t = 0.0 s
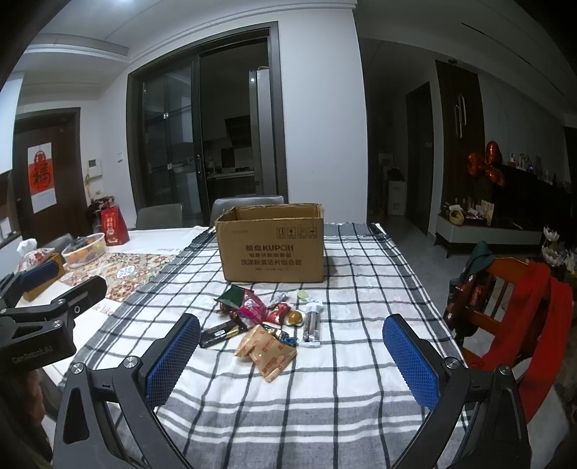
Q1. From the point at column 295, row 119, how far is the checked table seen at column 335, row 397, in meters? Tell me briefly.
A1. ~1.60 meters

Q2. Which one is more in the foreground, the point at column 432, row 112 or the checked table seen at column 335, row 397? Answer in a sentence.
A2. The checked table seen at column 335, row 397 is closer to the camera.

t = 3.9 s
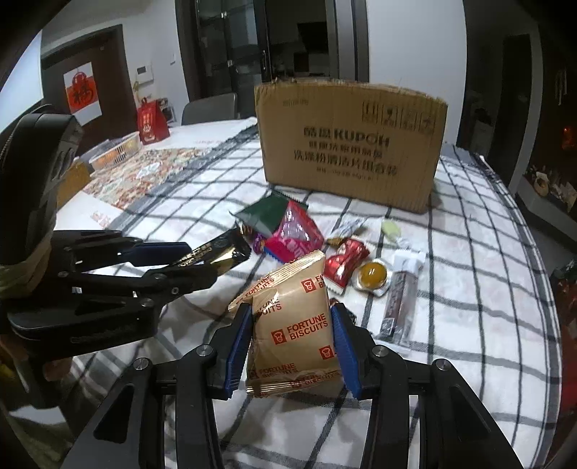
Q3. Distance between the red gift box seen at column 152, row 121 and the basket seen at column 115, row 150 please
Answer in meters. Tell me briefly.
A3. 0.19 meters or so.

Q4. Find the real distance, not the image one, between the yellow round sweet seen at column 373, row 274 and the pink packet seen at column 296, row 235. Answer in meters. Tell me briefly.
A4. Estimated: 0.08 meters.

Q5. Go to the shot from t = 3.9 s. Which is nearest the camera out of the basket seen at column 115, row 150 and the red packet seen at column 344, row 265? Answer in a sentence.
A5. It's the red packet.

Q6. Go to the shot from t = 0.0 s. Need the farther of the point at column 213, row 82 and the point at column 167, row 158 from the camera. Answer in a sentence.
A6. My answer is the point at column 213, row 82.

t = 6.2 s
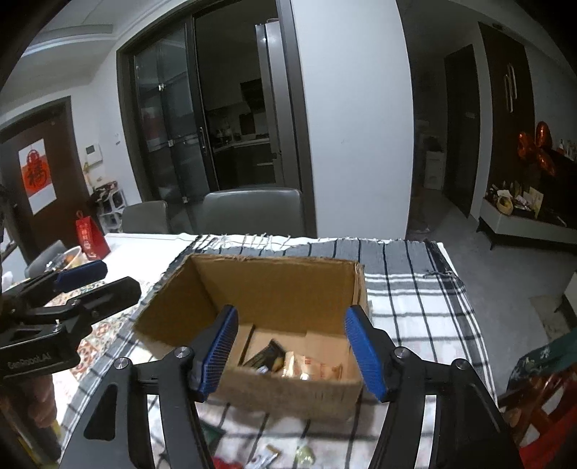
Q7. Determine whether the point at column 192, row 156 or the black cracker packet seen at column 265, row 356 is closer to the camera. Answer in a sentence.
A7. It looks like the black cracker packet seen at column 265, row 356 is nearer.

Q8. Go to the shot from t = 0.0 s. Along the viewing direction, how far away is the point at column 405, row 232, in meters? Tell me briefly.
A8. About 2.75 meters.

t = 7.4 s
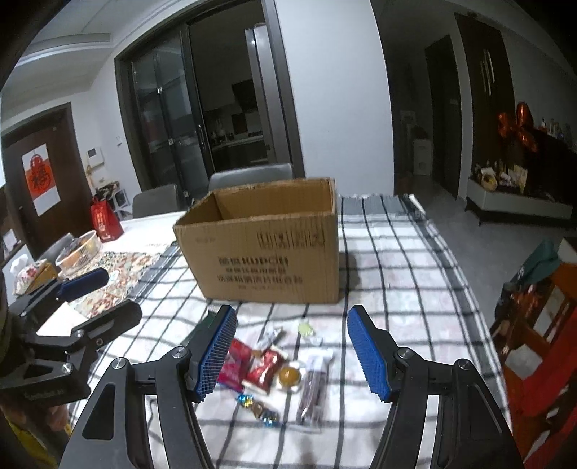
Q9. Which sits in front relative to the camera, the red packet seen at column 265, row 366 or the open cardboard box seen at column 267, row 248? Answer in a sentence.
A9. The red packet is nearer the lens.

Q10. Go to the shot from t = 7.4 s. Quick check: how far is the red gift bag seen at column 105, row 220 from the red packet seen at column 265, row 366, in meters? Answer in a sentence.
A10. My estimate is 0.95 meters.

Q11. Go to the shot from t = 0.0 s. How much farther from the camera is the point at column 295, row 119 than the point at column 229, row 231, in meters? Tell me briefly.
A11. Roughly 0.93 meters farther from the camera.

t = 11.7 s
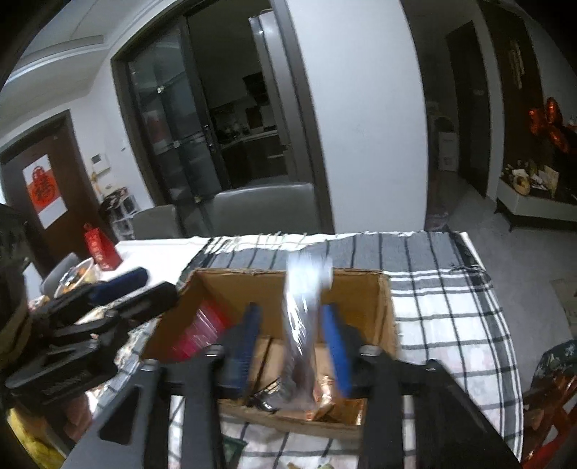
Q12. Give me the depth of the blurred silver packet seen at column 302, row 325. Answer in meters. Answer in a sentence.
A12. The blurred silver packet seen at column 302, row 325 sits about 0.12 meters away.

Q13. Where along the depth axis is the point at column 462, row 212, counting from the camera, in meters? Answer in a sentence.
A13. It's about 1.68 meters away.

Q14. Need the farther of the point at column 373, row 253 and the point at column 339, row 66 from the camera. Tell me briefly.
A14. Farther: the point at column 339, row 66

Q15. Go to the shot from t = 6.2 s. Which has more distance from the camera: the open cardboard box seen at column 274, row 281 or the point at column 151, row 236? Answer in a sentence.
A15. The farther one is the point at column 151, row 236.

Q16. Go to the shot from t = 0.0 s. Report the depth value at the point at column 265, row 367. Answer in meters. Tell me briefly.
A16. Roughly 0.28 meters.

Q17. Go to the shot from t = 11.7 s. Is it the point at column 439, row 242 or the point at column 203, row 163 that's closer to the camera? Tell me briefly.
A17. Looks like the point at column 439, row 242.

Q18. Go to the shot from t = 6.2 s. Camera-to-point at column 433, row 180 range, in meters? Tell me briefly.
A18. Close to 2.68 meters.

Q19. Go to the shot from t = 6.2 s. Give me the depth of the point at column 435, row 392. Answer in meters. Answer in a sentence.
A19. Its depth is about 0.06 meters.

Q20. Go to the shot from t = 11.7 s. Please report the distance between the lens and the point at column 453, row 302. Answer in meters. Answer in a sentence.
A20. The depth is 0.30 meters.

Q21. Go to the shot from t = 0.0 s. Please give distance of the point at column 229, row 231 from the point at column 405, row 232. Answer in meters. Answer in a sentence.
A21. It's about 2.85 meters.

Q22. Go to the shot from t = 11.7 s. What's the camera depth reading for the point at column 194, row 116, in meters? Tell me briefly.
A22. Approximately 1.27 meters.

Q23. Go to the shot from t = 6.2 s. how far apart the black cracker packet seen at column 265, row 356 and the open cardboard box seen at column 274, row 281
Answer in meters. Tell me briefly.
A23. 0.11 meters or so.

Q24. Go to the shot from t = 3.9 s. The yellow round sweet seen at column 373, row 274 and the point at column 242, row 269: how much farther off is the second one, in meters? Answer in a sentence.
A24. It's 0.03 meters farther away.

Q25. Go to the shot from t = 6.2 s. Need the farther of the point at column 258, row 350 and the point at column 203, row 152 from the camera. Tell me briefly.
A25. Looks like the point at column 203, row 152.

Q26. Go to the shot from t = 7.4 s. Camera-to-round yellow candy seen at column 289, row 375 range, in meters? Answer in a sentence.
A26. The depth is 0.23 meters.

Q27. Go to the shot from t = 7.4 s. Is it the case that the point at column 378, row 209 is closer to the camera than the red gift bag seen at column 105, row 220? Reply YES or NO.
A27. YES.

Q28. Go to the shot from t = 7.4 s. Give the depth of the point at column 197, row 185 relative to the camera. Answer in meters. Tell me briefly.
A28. Maybe 1.76 meters.

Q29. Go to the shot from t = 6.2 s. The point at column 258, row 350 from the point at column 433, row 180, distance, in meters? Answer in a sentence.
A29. They're about 3.39 meters apart.

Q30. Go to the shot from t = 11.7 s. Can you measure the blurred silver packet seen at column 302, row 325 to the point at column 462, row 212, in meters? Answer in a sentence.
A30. It comes to 2.30 meters.

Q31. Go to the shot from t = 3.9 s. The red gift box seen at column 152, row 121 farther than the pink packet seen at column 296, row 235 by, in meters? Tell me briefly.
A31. By about 0.47 meters.

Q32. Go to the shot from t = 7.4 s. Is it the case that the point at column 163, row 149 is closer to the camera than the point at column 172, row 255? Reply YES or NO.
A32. NO.

